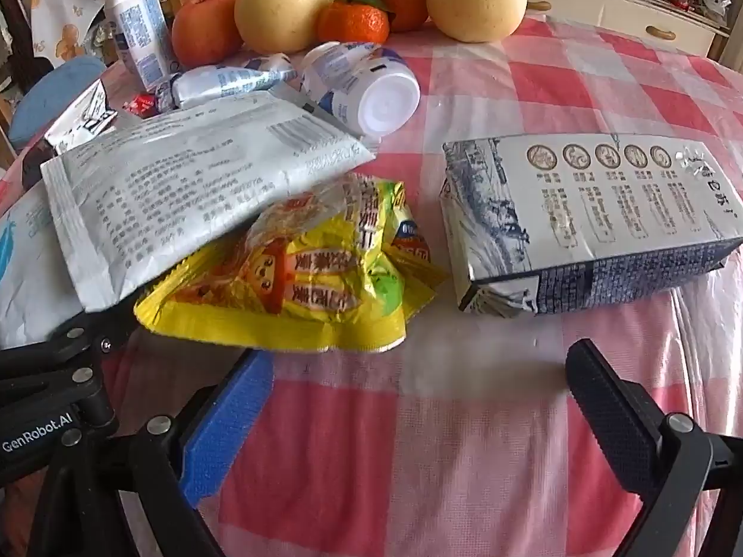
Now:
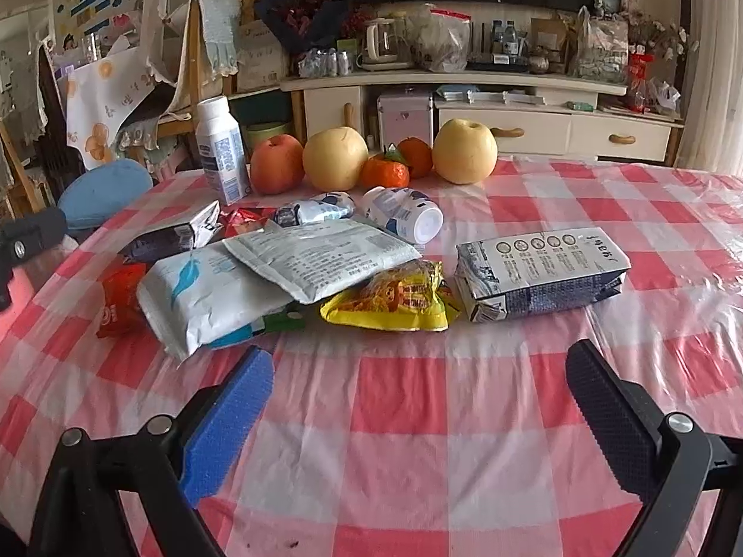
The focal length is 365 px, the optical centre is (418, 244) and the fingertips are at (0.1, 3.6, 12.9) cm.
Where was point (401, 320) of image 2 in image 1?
[295, 332]
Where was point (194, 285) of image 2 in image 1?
[6, 274]
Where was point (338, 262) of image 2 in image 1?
[189, 192]
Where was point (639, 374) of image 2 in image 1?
[736, 430]
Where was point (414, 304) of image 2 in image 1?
[319, 300]
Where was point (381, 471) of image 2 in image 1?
out of view
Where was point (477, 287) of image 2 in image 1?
[478, 251]
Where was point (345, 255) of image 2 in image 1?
[208, 173]
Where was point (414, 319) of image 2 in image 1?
[323, 330]
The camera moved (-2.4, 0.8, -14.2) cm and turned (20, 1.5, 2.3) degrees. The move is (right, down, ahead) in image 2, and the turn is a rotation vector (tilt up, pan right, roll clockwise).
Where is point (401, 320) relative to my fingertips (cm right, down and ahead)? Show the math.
Same point in image 1: (295, 332)
Lens distortion: small
Corrected for the turn = (295, 332) rotated by (-20, -1.5, -2.3) degrees = (269, 494)
Parallax in y = 494 − 320 = 174 px
Pixels from centre = 494 − 244 = 250 px
Depth = (focal length × move down − pixels from centre × move ahead) / parallax = (365 × 0.8 − 250 × (-14.2)) / 174 = (292 − (-3550)) / 174 = 3842 / 174 = 22.1 cm
Right of the camera = (x − centre x) × depth / focal length = (401 − 418) × 22.1 / 365 = -1.0 cm
Down from the camera = (y − centre y) × depth / focal length = (320 − 244) × 22.1 / 365 = 4.6 cm
Offset = (right, down, depth) − fingertips = (-1.0, 4.6, 22.1) − (0.1, 3.6, 12.9) = (-1.1, 1.0, 9.2) cm
Is that point where the fingertips would close? no
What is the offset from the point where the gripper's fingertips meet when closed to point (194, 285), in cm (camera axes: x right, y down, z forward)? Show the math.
Same point in image 1: (6, 274)
Lens distortion: too large to triangulate
Depth ≈ 20.5 cm
Right of the camera ≈ -14.7 cm
Down from the camera ≈ 2.7 cm
Offset = (right, down, depth) − fingertips = (-14.7, 2.7, 20.5) − (0.1, 3.6, 12.9) = (-14.8, -0.9, 7.6) cm
Is that point where the fingertips would close? no
